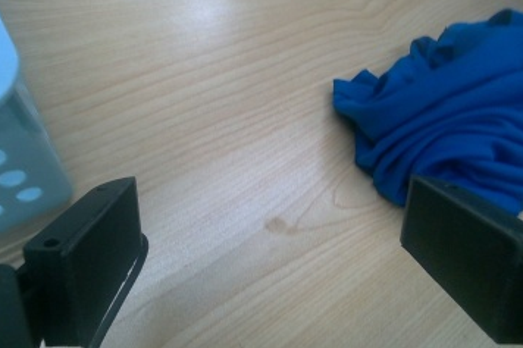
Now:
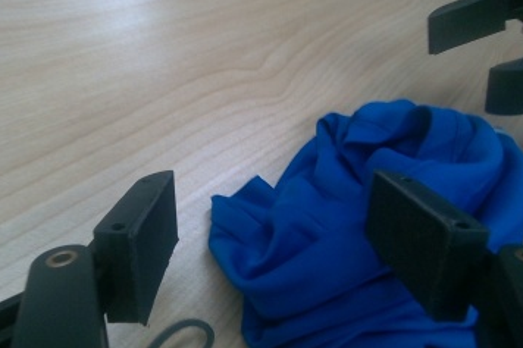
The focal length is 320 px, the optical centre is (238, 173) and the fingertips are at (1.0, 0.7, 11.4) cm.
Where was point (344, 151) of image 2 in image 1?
[434, 56]
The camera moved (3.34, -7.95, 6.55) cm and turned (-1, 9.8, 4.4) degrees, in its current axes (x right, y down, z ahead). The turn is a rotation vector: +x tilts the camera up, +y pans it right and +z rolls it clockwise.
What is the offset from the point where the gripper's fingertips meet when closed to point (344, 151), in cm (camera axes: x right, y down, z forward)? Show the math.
In image 1: (434, 56)
Lens distortion: small
With the camera's turn undone = (434, 56) rotated by (1, -9.8, -4.4) degrees = (358, 48)
Disparity in y = 48 - 151 = -103 px
Pixels from centre = 48 - 173 = -125 px
Depth = (focal length * move down - pixels from centre * move ahead) / disparity = (320 * (-7.95) - (-125) * 6.55) / (-103) = (-2544 - (-818.75)) / (-103) = -1725.25 / (-103) = 16.8 cm
Right of the camera = (x - centre x) * depth / focal length = (344 - 238) * 16.8 / 320 = 5.6 cm
Down from the camera = (y - centre y) * depth / focal length = (151 - 173) * 16.8 / 320 = -1.2 cm
From the fingertips = (right, down, depth) - fingertips = (5.6, -1.2, 16.8) - (1.0, 0.7, 11.4) = (4.6, -1.9, 5.4) cm
If I closed now, would that point be between the fingertips? no
